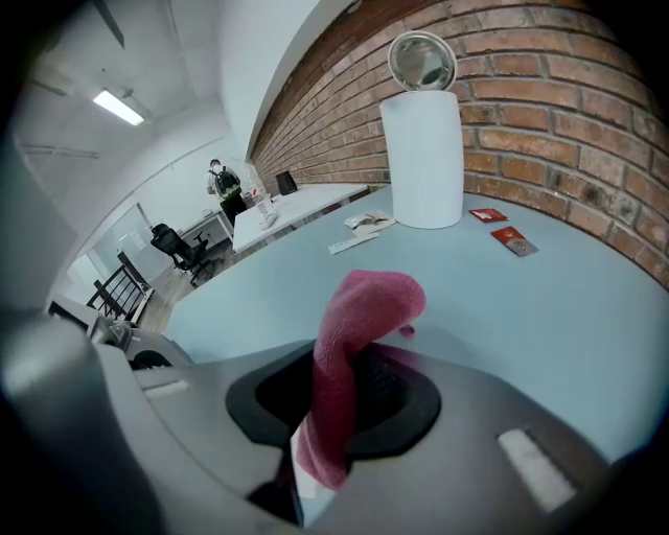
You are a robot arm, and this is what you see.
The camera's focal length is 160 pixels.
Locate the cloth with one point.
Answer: x=350, y=355
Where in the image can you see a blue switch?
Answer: not in this picture
